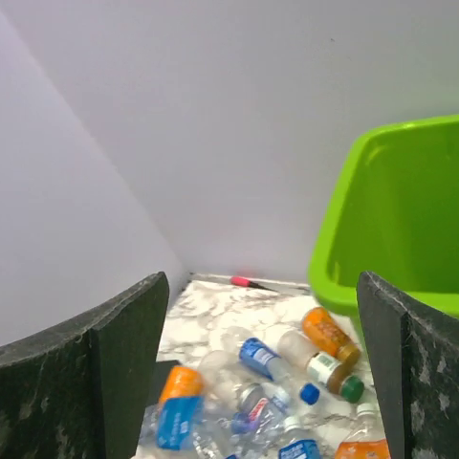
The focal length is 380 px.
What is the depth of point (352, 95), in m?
0.52
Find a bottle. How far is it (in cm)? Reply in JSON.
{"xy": [321, 329], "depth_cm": 67.6}
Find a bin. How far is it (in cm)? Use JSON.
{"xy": [457, 206], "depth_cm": 51.9}
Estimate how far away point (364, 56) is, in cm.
47.5
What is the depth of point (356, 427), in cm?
58.5
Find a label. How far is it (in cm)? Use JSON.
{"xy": [255, 354], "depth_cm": 67.9}
